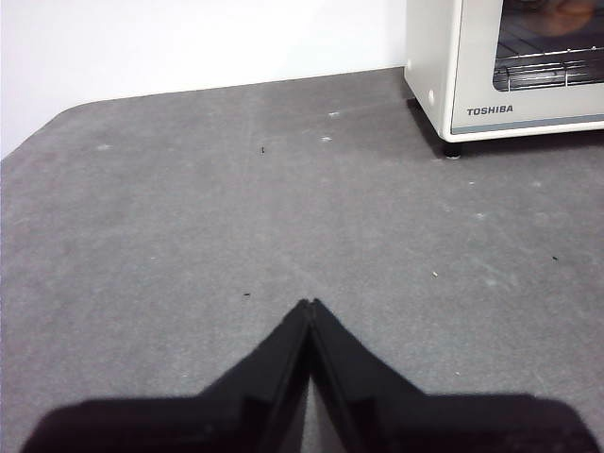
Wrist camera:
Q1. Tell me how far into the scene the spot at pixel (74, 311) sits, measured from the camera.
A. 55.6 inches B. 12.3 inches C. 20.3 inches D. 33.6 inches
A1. B. 12.3 inches

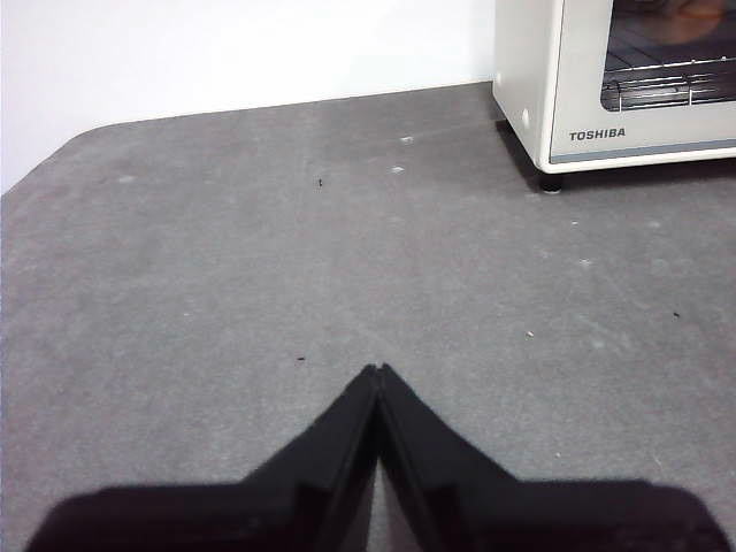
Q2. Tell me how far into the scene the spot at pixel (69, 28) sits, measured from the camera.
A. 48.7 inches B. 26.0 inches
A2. B. 26.0 inches

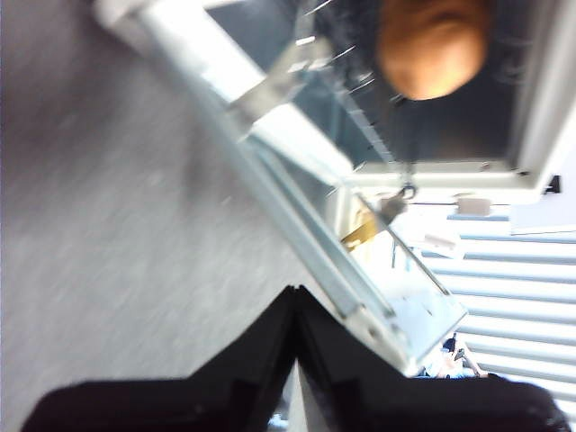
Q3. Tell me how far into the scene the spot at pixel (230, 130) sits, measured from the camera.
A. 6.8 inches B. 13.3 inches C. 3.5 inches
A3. A. 6.8 inches

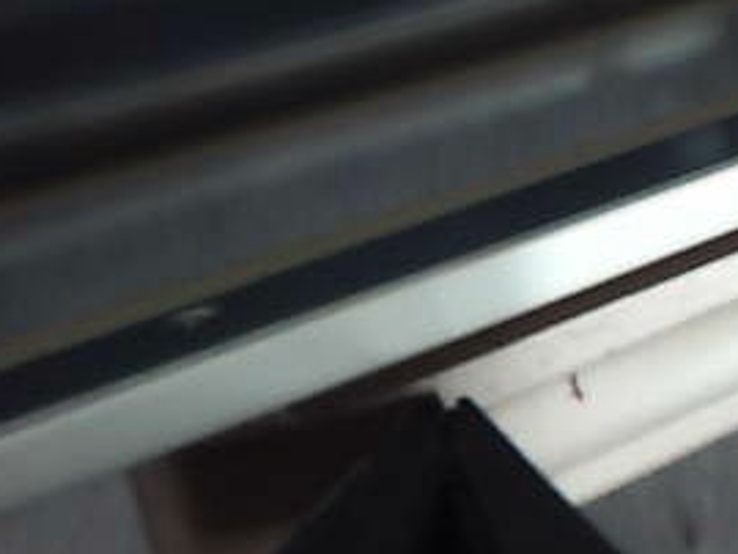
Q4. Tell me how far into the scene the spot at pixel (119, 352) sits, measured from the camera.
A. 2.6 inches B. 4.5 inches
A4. B. 4.5 inches

